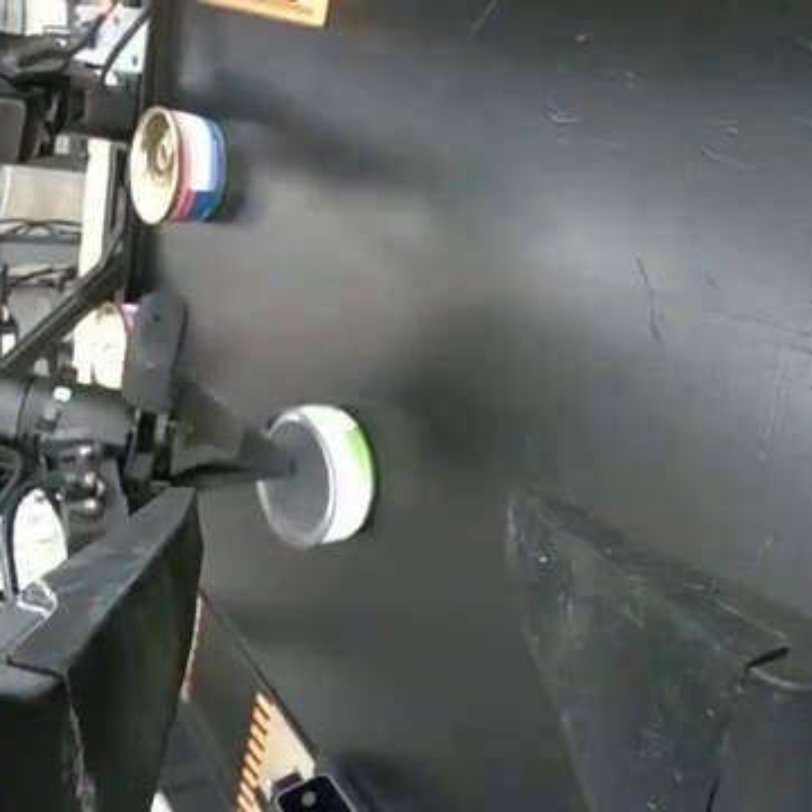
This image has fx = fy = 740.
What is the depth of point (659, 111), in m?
0.281
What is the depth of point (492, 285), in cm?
35.6
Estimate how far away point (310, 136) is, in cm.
47.0
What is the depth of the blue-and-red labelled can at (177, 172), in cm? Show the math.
Physical size ≈ 7.9 cm
Opposite edges: (177, 111), (177, 219)
Size in the image = 219 − 111 = 108 px
Distance from the camera = focal length × physical size / size in the image = 740 × 7.9 / 108 = 54.1 cm
